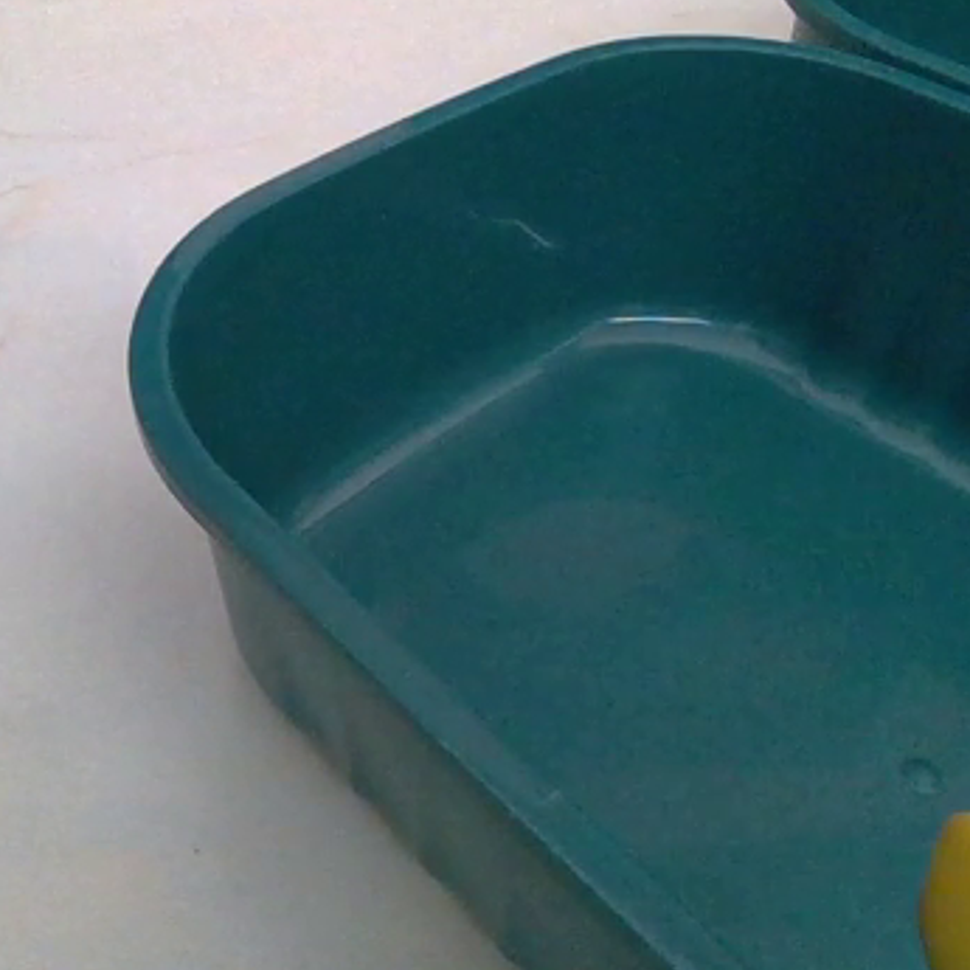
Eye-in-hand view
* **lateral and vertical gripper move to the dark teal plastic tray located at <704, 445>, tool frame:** Right by 7.0 cm and down by 2.1 cm
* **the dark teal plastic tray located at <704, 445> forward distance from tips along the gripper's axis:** 13.5 cm
